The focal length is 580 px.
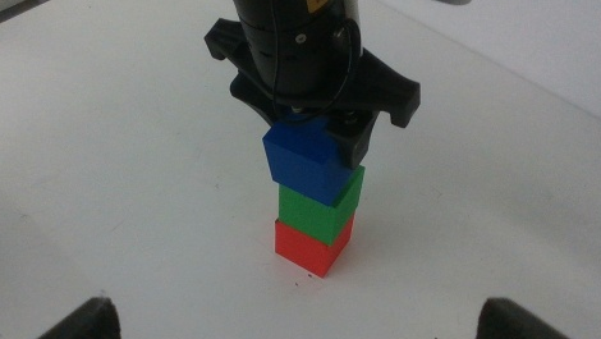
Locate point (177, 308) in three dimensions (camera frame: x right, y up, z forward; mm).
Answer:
(-103, -116, 473)

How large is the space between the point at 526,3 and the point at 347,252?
0.34 meters

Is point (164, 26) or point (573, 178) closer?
point (573, 178)

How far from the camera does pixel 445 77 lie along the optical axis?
0.70 m

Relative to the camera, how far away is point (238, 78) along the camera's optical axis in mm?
367

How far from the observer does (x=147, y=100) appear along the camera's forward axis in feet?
2.08

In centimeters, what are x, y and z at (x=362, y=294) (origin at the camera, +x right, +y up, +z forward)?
(5.3, -10.8, 49.9)

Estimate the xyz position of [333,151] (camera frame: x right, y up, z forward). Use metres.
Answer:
(0.020, 0.011, 0.367)

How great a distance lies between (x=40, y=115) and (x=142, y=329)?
0.28 metres

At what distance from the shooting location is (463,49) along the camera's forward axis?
0.74m

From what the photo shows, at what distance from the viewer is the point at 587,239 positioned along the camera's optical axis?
0.56 m

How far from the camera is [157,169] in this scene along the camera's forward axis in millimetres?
571

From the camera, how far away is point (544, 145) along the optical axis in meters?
0.64

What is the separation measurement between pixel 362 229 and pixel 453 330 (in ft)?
0.39

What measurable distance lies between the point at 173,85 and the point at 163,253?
0.752 ft

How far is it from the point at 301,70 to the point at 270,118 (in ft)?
0.25

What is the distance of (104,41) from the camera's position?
695 millimetres

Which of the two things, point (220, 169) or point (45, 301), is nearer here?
point (45, 301)

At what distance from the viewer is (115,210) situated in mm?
533

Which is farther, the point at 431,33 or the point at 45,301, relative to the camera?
the point at 431,33

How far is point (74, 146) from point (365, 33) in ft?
1.26

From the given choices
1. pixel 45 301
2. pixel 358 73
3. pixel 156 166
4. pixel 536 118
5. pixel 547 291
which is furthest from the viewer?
pixel 536 118

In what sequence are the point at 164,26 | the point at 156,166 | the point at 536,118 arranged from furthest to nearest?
1. the point at 164,26
2. the point at 536,118
3. the point at 156,166
